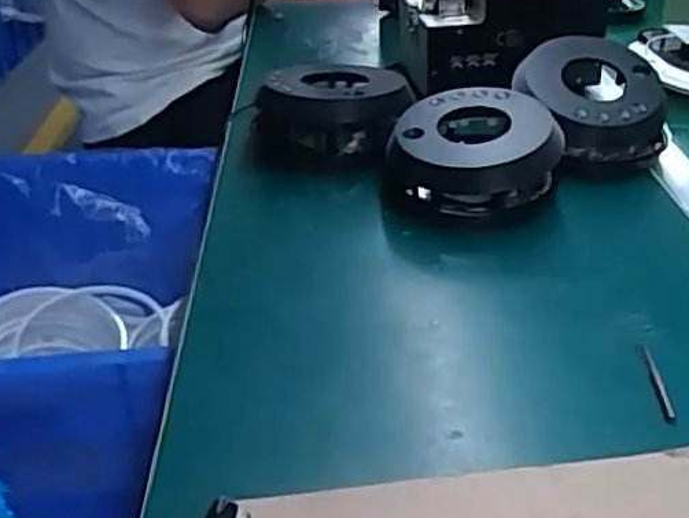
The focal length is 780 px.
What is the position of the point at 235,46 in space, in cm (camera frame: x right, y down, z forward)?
(-15.8, -31.1, 114.5)

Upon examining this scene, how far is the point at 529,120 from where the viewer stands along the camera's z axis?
56.0 cm

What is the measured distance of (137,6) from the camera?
1.077m

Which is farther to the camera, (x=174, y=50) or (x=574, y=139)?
(x=174, y=50)

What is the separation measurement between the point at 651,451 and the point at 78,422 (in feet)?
1.781

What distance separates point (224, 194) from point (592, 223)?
27.3 cm

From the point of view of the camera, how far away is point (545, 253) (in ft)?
1.686

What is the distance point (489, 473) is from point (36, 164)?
32.96 inches

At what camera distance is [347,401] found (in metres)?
0.416

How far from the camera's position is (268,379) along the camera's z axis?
435 millimetres

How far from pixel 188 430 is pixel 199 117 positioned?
35.65 inches

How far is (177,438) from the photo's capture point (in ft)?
1.314

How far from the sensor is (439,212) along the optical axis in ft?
1.796

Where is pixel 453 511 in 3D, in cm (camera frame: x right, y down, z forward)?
(4.9, 11.0, 35.5)

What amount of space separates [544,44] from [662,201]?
17.4cm

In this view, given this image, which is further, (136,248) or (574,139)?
(136,248)

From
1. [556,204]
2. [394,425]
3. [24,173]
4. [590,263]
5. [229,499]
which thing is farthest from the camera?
[24,173]

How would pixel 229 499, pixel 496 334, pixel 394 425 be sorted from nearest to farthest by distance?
pixel 229 499, pixel 394 425, pixel 496 334

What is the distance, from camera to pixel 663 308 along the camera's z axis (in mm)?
457

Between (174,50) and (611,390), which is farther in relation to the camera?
(174,50)

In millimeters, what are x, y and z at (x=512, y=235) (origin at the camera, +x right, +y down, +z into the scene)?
(118, -16, 537)

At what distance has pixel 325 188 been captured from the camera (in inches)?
23.72

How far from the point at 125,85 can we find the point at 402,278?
0.755 metres
